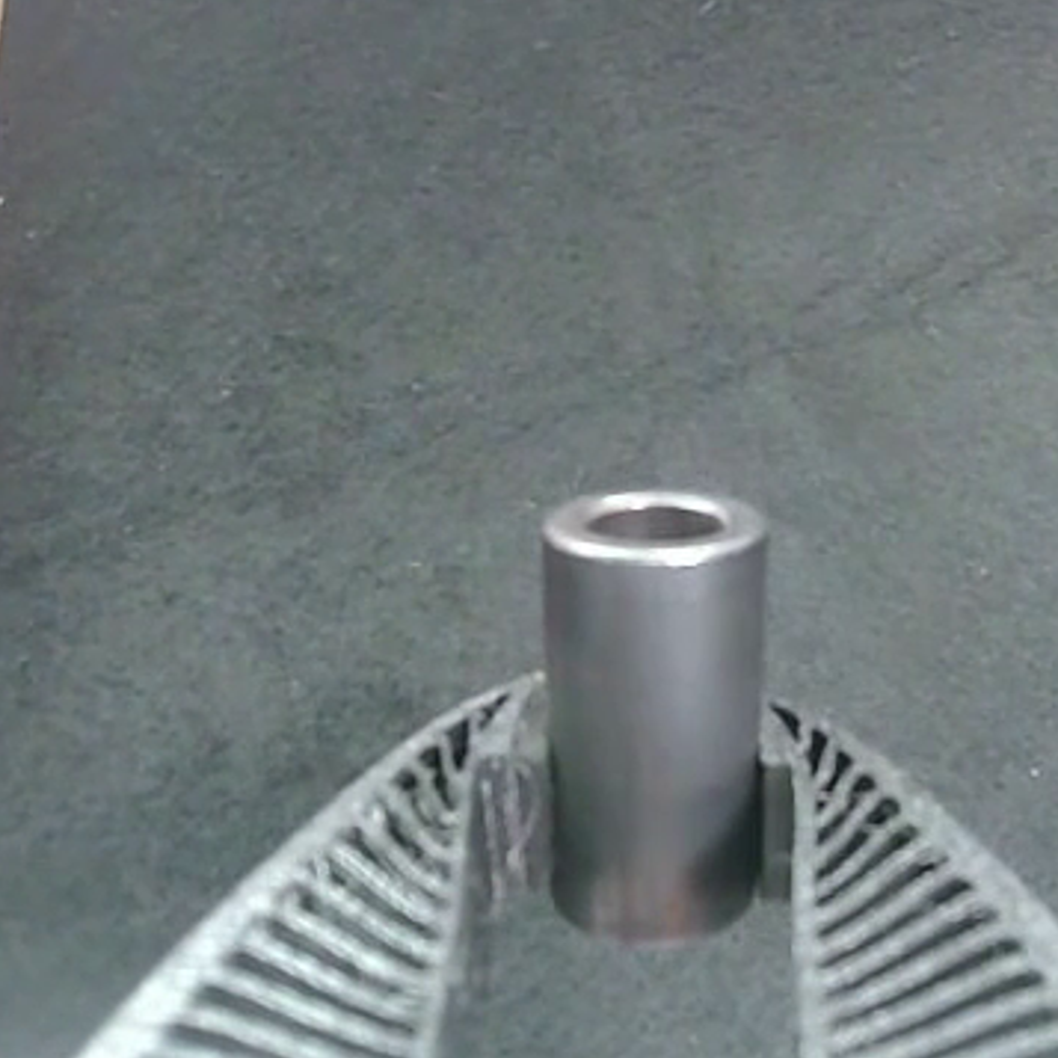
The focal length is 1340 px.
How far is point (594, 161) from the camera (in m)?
0.250
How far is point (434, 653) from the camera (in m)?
0.198
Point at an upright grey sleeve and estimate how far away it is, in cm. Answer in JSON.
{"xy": [653, 700], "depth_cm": 11.1}
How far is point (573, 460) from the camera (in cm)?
21.5
